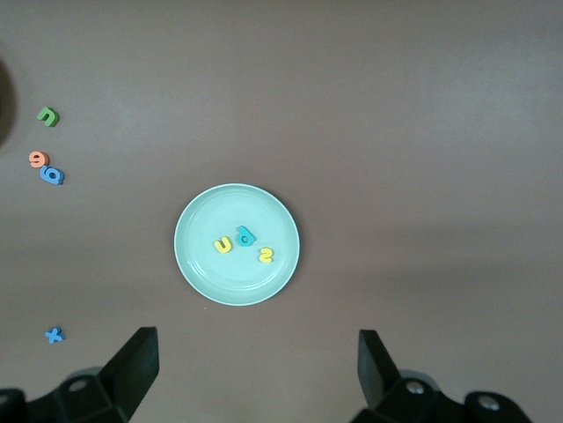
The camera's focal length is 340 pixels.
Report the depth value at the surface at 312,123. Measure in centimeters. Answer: 53.1
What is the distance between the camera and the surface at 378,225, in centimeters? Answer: 55.4
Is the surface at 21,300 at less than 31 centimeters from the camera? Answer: no
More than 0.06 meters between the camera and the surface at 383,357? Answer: yes
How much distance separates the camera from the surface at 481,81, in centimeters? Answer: 51.6
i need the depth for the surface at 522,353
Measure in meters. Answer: 0.582
